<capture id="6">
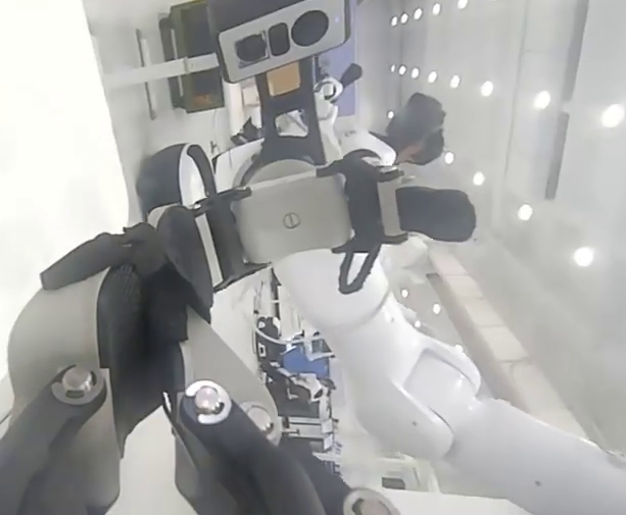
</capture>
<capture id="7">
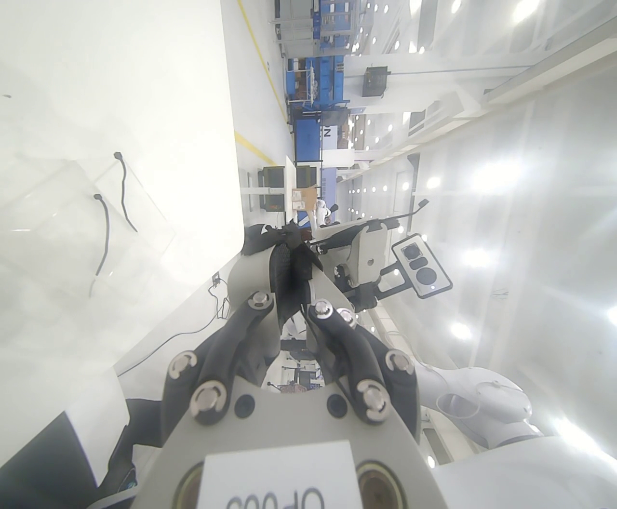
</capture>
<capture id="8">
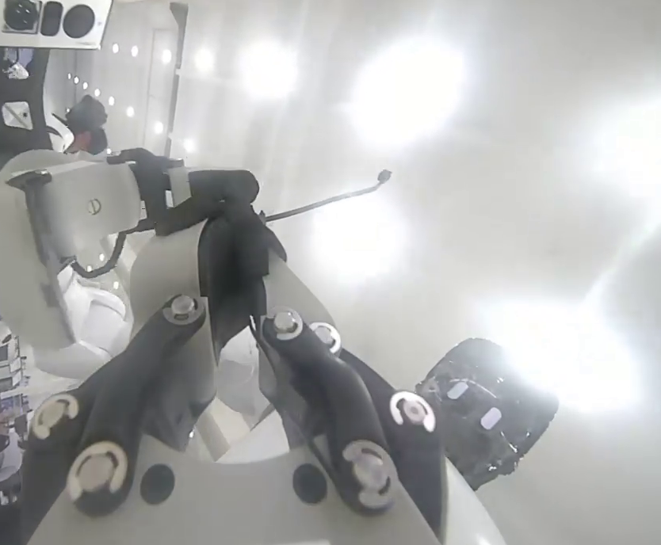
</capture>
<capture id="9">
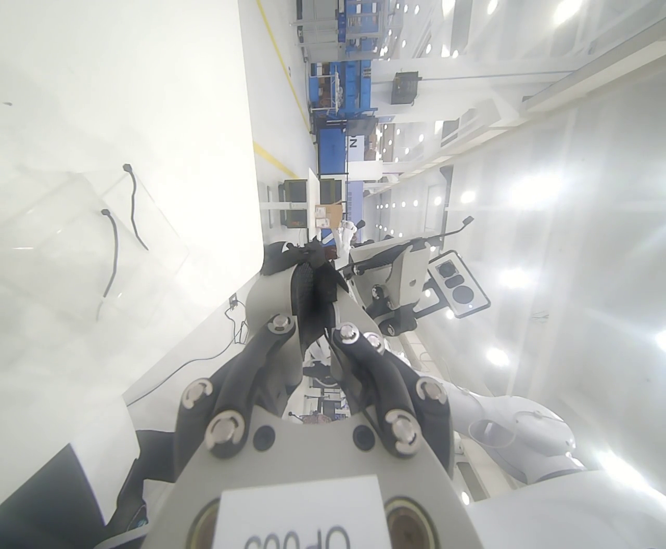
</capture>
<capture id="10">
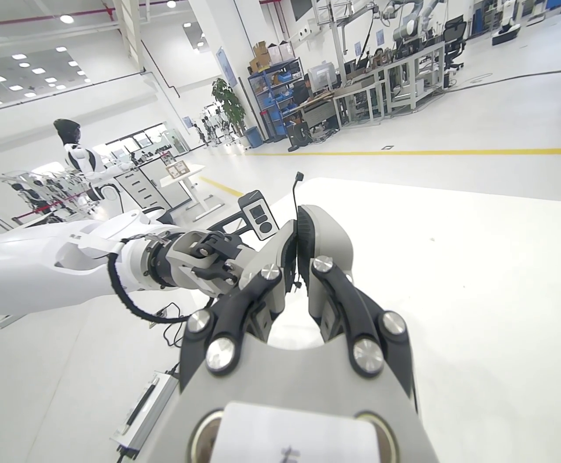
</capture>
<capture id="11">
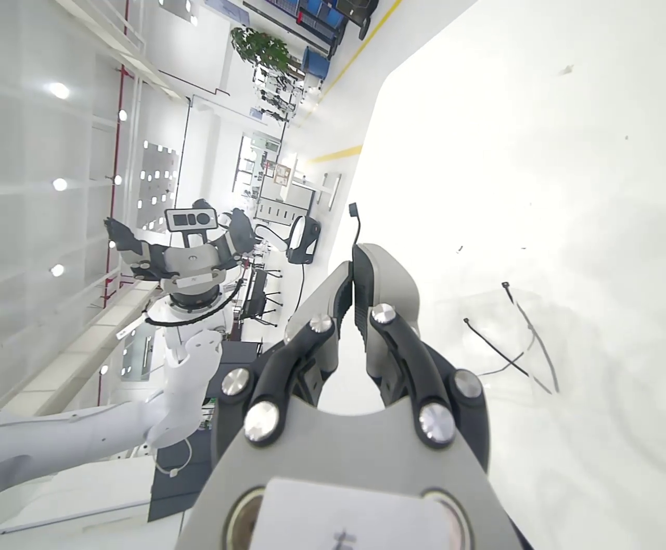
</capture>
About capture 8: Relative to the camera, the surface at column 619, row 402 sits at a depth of 428 centimetres.
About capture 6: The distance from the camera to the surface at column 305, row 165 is 28 centimetres.
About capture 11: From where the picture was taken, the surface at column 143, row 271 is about 26 centimetres away.
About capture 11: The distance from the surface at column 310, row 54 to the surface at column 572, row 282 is 528 centimetres.
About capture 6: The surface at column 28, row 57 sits 35 centimetres from the camera.
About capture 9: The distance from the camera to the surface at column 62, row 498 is 41 centimetres.
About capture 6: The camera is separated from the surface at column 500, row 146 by 676 centimetres.
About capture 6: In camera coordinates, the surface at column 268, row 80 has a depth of 28 centimetres.
